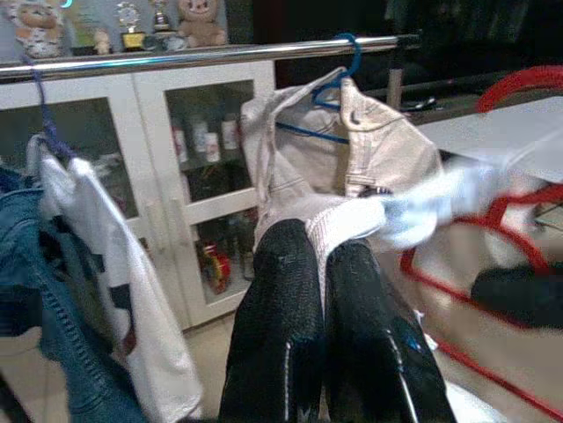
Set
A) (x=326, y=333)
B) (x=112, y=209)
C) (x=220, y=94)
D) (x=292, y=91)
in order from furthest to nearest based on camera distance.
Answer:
(x=220, y=94) → (x=292, y=91) → (x=112, y=209) → (x=326, y=333)

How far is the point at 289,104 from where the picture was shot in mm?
535

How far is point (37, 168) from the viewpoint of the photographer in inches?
17.18

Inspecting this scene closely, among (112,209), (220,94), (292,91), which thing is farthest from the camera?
(220,94)

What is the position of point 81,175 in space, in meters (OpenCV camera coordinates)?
(-0.222, -0.041, 0.380)

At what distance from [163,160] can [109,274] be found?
54.5 centimetres

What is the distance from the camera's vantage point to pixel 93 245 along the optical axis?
41.4cm

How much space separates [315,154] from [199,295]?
2.376ft

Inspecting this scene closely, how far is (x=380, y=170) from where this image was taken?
546 mm

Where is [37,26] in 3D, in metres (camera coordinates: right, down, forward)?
(-0.602, -0.453, 0.846)

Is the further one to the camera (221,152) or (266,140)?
(221,152)

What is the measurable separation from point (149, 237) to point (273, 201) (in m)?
0.48

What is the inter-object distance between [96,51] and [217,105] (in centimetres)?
34.6

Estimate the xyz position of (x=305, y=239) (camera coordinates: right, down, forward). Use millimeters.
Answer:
(4, 5, 74)

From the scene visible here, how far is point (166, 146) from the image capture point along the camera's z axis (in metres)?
0.89

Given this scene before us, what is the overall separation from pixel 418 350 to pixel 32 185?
470 mm

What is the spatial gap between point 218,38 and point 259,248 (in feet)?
3.79

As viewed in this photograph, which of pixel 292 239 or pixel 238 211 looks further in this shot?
pixel 238 211

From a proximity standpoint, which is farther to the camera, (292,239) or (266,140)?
(266,140)

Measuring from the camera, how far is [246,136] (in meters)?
0.60

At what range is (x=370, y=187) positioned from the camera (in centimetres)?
54.7

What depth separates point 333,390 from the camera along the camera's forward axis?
2.59 inches

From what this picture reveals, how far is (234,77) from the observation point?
2.986 feet
